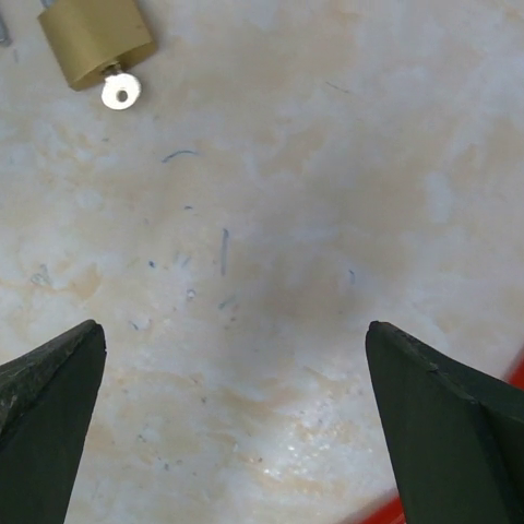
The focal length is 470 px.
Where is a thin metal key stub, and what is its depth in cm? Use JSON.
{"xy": [120, 93], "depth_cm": 24.1}
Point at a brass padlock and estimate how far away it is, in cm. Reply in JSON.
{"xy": [98, 35], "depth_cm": 22.9}
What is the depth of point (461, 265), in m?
0.235
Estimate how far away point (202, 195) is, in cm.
24.5
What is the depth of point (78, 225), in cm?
25.1
